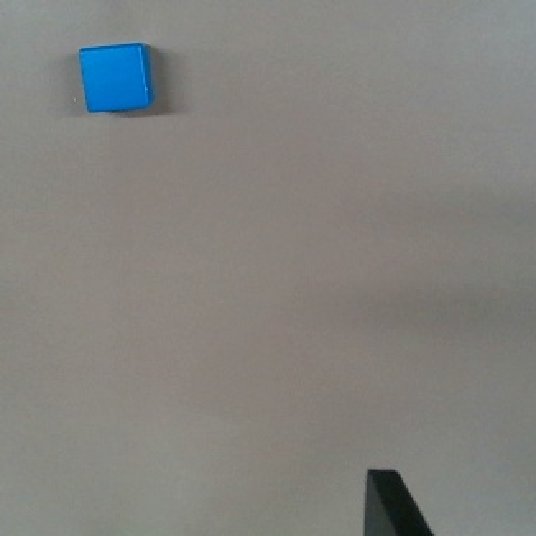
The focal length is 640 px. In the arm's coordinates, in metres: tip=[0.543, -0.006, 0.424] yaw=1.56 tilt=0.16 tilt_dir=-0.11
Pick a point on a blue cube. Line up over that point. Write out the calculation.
Blue cube: at (115, 69)
Going straight down, the gripper lands at: (217, 188)
Error right in the image ≈ -0.077 m
Error up in the image ≈ 0.104 m
Image right, in the arm's axes = (cos(yaw), sin(yaw)) = (cos(1.56), sin(1.56)) = (0.011, 1.000)
Image up, in the arm's axes = (-sin(yaw), cos(yaw)) = (-1.000, 0.011)
Move = error right × image right + error up × image up = -0.077 × (0.011, 1.000) + 0.104 × (-1.000, 0.011) = (-0.105, -0.076) m
Target = tip + move = (0.543, -0.006) + (-0.105, -0.076) = (0.438, -0.082) m
Distance to move = √((-0.105)² + (-0.076)²) = 0.130 m
Lined up already (within 0.02 m)? 0.130 ≥ 0.02, so no
